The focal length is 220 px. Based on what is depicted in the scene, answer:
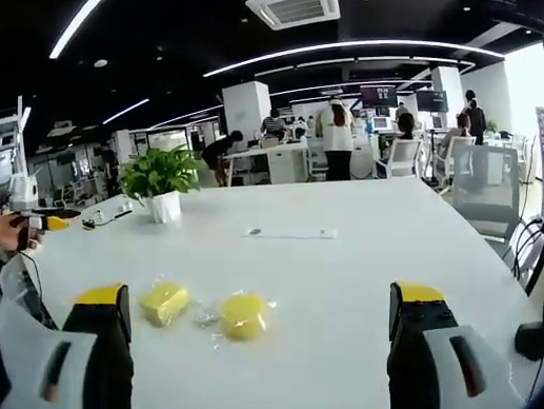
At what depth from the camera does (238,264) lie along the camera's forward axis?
1.744 feet

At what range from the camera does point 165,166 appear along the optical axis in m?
0.81

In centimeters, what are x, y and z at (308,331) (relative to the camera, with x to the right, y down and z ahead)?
(6.1, 20.3, 30.9)

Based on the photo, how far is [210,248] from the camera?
2.058 feet

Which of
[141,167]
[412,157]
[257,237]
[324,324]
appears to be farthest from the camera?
[412,157]

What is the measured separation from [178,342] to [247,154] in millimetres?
3387

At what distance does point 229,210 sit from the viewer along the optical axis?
926 millimetres

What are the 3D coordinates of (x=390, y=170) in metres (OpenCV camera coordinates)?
(1.339, -0.362, 2.215)

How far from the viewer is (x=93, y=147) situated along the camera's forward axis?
195.94 inches

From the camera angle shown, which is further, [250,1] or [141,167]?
[250,1]

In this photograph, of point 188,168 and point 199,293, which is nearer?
point 199,293

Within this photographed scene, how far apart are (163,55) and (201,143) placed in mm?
3039

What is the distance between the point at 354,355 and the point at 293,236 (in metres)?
0.41

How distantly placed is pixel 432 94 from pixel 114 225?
3.88 meters

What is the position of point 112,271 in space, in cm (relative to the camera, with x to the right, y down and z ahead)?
(-47.1, 21.1, 51.5)

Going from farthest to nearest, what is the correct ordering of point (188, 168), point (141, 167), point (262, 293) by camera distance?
point (188, 168) → point (141, 167) → point (262, 293)

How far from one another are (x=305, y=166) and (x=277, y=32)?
2.29 metres

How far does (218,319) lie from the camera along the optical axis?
355 millimetres

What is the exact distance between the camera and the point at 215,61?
3566mm

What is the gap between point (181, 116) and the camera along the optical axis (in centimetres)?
531.3

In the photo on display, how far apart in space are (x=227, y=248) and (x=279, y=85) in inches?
249.84

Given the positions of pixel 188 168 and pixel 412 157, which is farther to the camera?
pixel 412 157

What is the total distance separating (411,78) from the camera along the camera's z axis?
4.94 m
